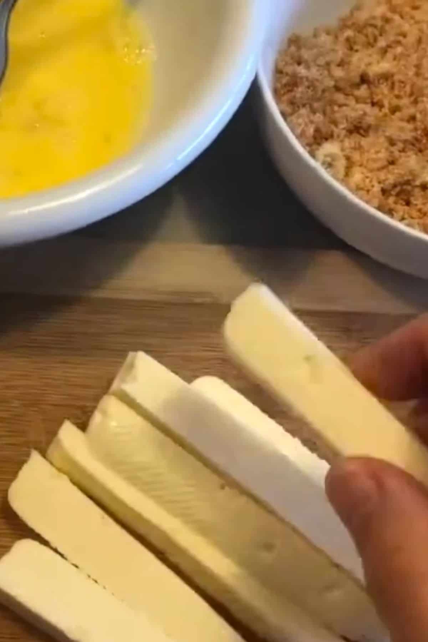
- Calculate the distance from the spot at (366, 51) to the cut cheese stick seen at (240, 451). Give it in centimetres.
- roughly 14.2 centimetres
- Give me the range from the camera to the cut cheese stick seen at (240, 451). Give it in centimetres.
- roughly 39.2 centimetres
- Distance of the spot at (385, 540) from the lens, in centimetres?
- roughly 32.6 centimetres
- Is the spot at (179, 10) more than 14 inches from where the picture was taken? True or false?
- true
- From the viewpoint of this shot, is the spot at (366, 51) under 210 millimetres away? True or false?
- false
